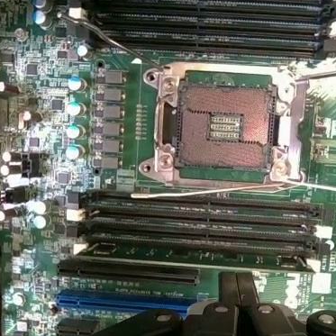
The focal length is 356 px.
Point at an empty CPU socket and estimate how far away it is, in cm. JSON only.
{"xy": [222, 125], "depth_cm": 21.6}
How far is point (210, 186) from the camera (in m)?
0.221
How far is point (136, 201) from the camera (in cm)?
22.1
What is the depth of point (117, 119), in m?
0.219
